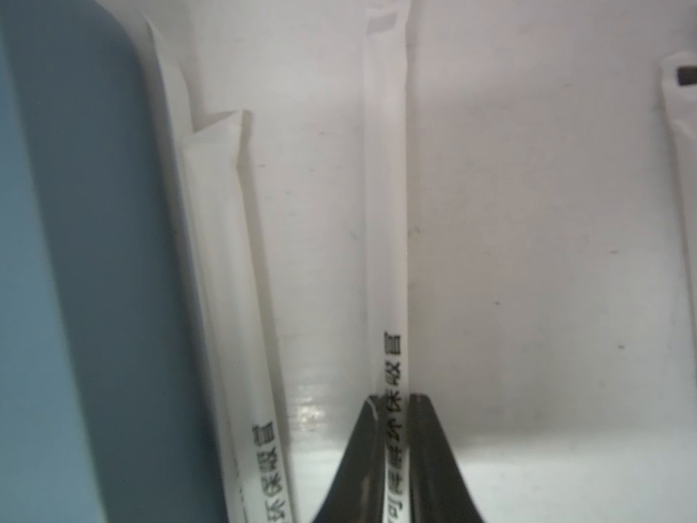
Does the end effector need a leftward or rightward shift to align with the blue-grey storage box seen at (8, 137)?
Left
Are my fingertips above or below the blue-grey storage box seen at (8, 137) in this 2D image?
Below
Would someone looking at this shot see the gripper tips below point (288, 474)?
No
